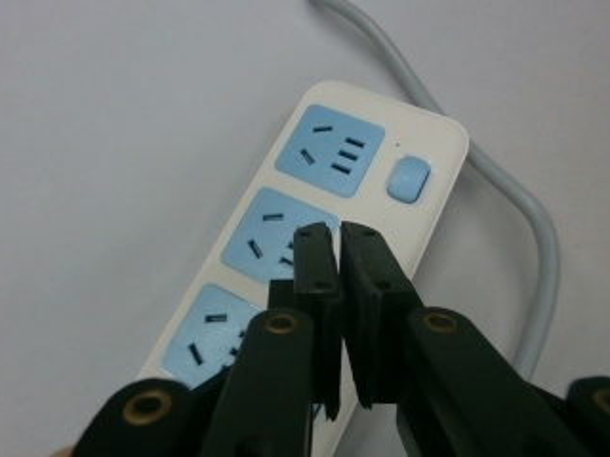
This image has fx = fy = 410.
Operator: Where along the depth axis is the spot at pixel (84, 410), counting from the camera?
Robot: 16.7 cm
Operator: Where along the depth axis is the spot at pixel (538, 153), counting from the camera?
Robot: 18.7 cm
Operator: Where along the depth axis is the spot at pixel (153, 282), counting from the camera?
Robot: 18.4 cm
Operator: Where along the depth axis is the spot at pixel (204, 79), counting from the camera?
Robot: 22.3 cm
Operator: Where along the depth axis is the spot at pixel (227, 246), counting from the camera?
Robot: 15.4 cm
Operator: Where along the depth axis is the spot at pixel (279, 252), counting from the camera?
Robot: 15.1 cm
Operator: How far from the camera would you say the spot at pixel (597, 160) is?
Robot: 18.2 cm
